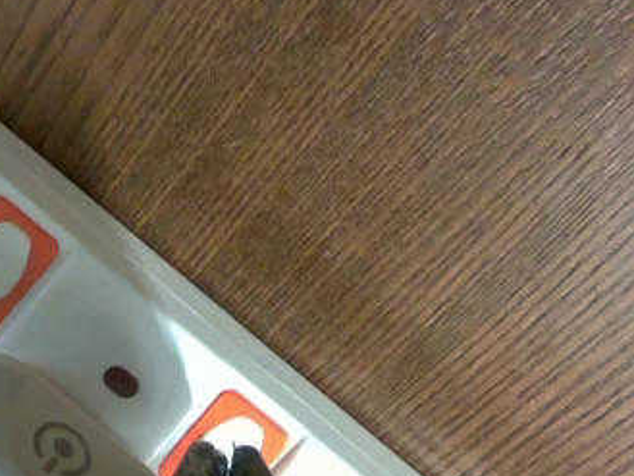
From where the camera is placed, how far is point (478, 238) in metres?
0.126

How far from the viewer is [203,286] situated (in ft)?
0.432

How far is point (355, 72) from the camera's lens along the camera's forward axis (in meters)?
0.118

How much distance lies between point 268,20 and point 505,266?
6.5 centimetres

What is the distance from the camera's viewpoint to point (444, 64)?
117 mm

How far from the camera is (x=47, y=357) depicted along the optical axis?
0.351ft

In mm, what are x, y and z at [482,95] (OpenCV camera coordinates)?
(29, -26, 118)

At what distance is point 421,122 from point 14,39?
0.082 m

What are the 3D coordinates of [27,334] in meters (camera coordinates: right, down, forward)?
(-0.052, 0.017, 0.106)

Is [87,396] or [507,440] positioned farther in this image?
[507,440]

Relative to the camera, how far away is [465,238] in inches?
4.95

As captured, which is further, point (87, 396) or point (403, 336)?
point (403, 336)

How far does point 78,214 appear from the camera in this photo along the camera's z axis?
110 millimetres

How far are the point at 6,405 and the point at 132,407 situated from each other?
2.3 centimetres

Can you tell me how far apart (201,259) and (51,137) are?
0.040 metres

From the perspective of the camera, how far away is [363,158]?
0.403ft

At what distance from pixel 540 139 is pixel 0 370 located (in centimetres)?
10.4

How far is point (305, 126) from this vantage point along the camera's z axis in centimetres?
12.2

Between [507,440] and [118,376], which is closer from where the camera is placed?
[118,376]

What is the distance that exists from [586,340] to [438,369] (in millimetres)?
29

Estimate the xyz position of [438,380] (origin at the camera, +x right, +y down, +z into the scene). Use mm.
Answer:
(25, 30, 135)
